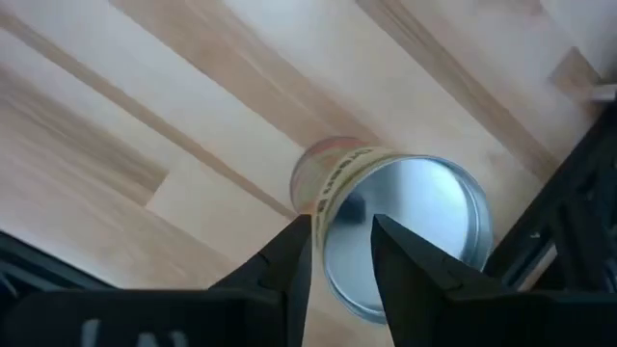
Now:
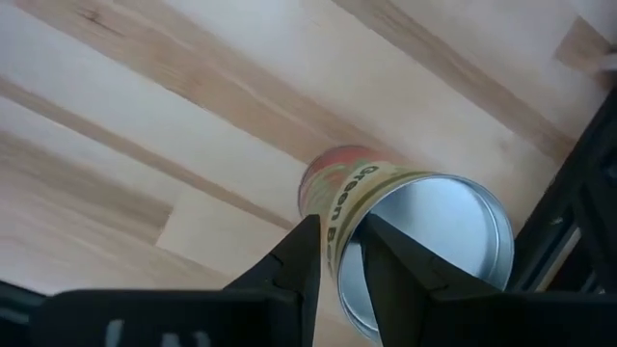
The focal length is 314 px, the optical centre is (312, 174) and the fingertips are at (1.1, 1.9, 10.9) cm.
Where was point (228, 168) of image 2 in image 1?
[228, 141]
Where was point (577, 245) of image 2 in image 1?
[552, 264]
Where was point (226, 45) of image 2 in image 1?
[241, 22]
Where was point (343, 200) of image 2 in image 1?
[336, 176]
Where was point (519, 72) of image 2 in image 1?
[514, 90]
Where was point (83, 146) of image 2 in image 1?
[86, 96]
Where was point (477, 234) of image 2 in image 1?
[459, 221]
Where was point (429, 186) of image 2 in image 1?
[416, 166]
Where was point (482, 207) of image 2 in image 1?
[465, 194]
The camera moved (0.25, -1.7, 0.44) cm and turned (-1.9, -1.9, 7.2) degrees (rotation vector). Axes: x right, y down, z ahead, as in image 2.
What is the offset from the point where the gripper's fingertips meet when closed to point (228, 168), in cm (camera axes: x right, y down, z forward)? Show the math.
Same point in image 1: (228, 141)
Lens distortion: small
Corrected for the turn = (228, 141) rotated by (1.9, 1.9, -7.2) degrees = (235, 141)
Parallax in y = 141 - 168 = -27 px
Pixels from centre = 141 - 174 = -33 px
Depth = (focal length × move down - pixels from centre × move ahead) / parallax = (314 × (-1.7) - (-33) × 0.44) / (-27) = (-533.8 - (-14.52)) / (-27) = -519.28 / (-27) = 19.2 cm
Right of the camera = (x - centre x) × depth / focal length = (228 - 312) × 19.2 / 314 = -5.1 cm
Down from the camera = (y - centre y) × depth / focal length = (168 - 174) × 19.2 / 314 = -0.4 cm
Offset = (right, down, depth) - fingertips = (-5.1, -0.4, 19.2) - (1.1, 1.9, 10.9) = (-6.2, -2.3, 8.3) cm
If I closed now, would that point be between the fingertips? no
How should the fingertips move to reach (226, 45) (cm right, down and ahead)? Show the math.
Same point in image 1: (241, 22)
Lens distortion: small
Corrected for the turn = (241, 22) rotated by (1.9, 1.9, -7.2) degrees = (232, 20)
Parallax in y = 20 - 45 = -25 px
Pixels from centre = 20 - 174 = -154 px
Depth = (focal length × move down - pixels from centre × move ahead) / parallax = (314 × (-1.7) - (-154) × 0.44) / (-25) = (-533.8 - (-67.76)) / (-25) = -466.04 / (-25) = 18.6 cm
Right of the camera = (x - centre x) × depth / focal length = (226 - 312) × 18.6 / 314 = -5.1 cm
Down from the camera = (y - centre y) × depth / focal length = (45 - 174) × 18.6 / 314 = -7.6 cm
Offset = (right, down, depth) - fingertips = (-5.1, -7.6, 18.6) - (1.1, 1.9, 10.9) = (-6.2, -9.5, 7.7) cm
If I closed now, would that point be between the fingertips? no
